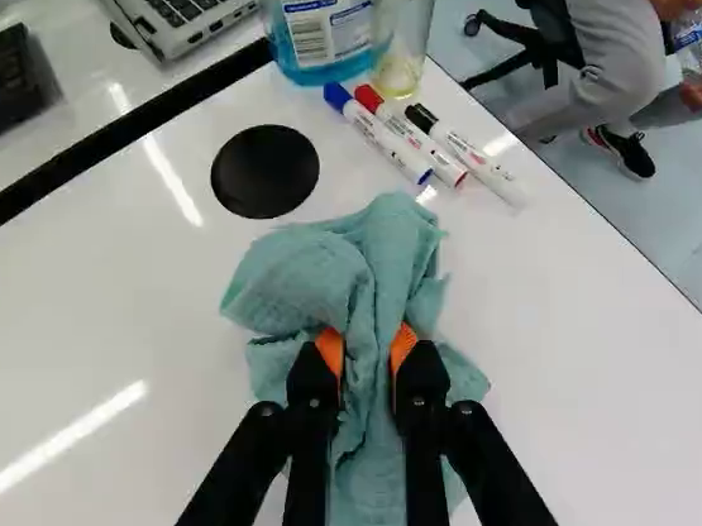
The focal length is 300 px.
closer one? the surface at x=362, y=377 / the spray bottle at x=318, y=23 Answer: The surface at x=362, y=377
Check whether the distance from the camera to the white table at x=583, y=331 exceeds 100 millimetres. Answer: Yes
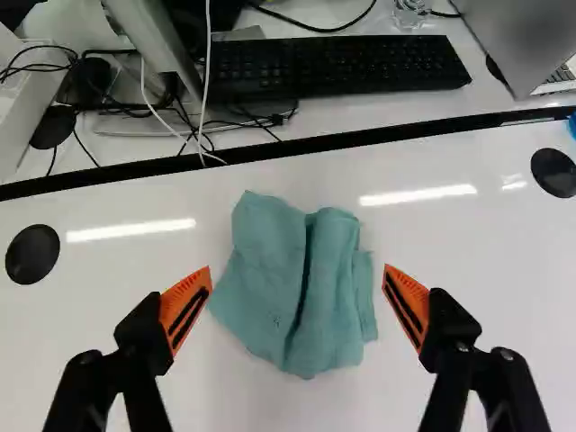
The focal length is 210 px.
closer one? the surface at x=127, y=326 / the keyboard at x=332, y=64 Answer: The surface at x=127, y=326
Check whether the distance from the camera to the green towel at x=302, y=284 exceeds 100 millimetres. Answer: Yes
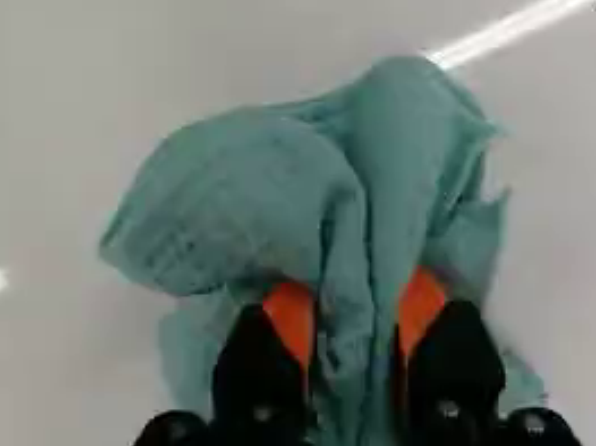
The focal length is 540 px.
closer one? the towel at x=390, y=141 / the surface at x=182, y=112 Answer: The towel at x=390, y=141
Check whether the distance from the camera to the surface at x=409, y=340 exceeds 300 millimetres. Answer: No
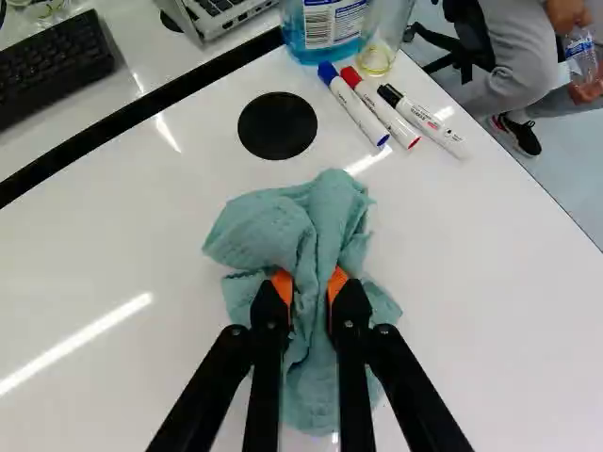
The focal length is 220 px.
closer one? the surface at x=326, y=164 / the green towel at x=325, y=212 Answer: The green towel at x=325, y=212
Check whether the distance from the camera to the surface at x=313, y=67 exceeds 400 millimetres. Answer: No
